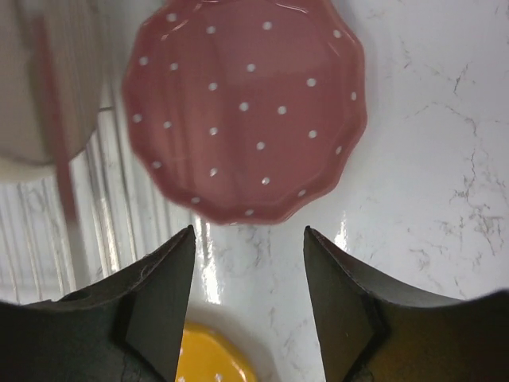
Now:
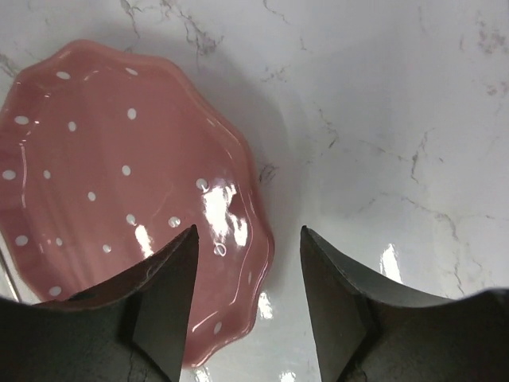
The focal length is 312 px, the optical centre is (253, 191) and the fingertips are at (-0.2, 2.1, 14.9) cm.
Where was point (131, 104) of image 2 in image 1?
[269, 19]
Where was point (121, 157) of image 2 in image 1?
[249, 56]
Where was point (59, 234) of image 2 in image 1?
[169, 118]
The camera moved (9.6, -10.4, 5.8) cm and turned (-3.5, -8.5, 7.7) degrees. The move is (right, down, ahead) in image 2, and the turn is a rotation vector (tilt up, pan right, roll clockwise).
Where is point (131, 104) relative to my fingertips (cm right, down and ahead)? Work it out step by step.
Match in image 1: (269, 19)
Lens distortion: small
Corrected for the turn = (269, 19) rotated by (3.5, 8.5, -7.7) degrees = (291, -13)
Parallax in x = 291 - 131 = 160 px
Pixels from centre = 291 - 253 = 38 px
Depth = (focal length · move right - pixels from centre · move ahead) / parallax = (312 · 9.6 - 38 · 5.8) / 160 = (2995.2 - 220.4) / 160 = 2774.8 / 160 = 17.3 cm
Right of the camera = (x - centre x) · depth / focal length = (131 - 253) · 17.3 / 312 = -6.8 cm
Down from the camera = (y - centre y) · depth / focal length = (104 - 191) · 17.3 / 312 = -4.8 cm
From the fingertips = (right, down, depth) - fingertips = (-6.8, -4.8, 17.3) - (-0.2, 2.1, 14.9) = (-6.6, -6.9, 2.4) cm
Between the fingers? no
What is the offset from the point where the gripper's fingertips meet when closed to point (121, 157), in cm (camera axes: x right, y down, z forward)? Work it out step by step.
Match in image 1: (249, 56)
Lens distortion: small
Corrected for the turn = (249, 56) rotated by (3.5, 8.5, -7.7) degrees = (276, 31)
Parallax in x = 276 - 121 = 155 px
Pixels from centre = 276 - 253 = 23 px
Depth = (focal length · move right - pixels from centre · move ahead) / parallax = (312 · 9.6 - 23 · 5.8) / 155 = (2995.2 - 133.4) / 155 = 2861.8 / 155 = 18.5 cm
Right of the camera = (x - centre x) · depth / focal length = (121 - 253) · 18.5 / 312 = -7.8 cm
Down from the camera = (y - centre y) · depth / focal length = (157 - 191) · 18.5 / 312 = -2.0 cm
From the fingertips = (right, down, depth) - fingertips = (-7.8, -2.0, 18.5) - (-0.2, 2.1, 14.9) = (-7.6, -4.1, 3.6) cm
Between the fingers? no
